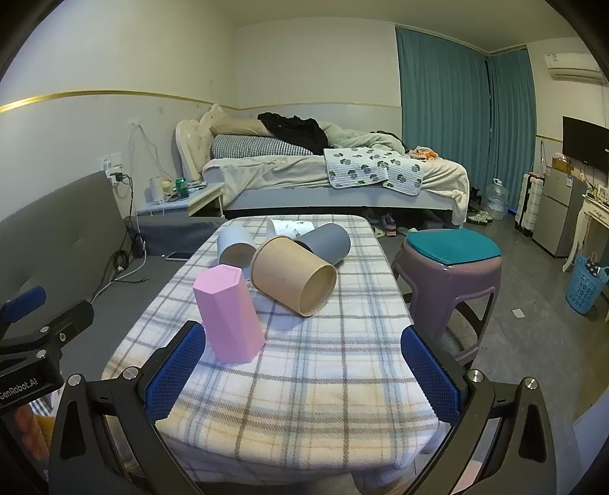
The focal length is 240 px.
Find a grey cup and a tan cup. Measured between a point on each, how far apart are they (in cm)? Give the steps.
Grey cup: pixel (328, 241), depth ≈ 36.9 cm
Tan cup: pixel (284, 270), depth ≈ 28.1 cm
Offset in the image plane ≈ 7.4 cm
Depth offset = 36.9 − 28.1 = 8.8 cm
Total distance = √(offset in the image plane² + depth offset²) = √(7.4² + 8.8²) = 11.5 cm
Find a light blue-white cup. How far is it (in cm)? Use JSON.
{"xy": [235, 243], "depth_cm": 35.0}
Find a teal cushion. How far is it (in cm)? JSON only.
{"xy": [449, 246], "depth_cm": 54.6}
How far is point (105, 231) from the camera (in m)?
0.712
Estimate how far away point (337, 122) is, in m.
2.577
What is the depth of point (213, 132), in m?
1.675
